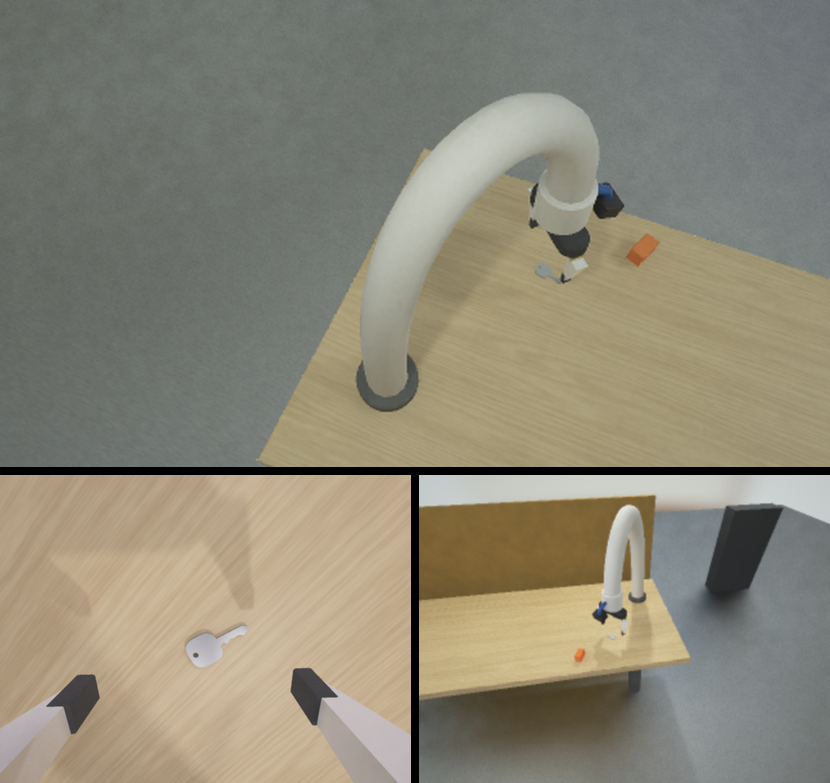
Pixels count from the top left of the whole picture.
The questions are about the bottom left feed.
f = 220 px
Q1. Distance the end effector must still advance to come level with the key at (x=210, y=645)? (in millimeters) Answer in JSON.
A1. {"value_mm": 49}

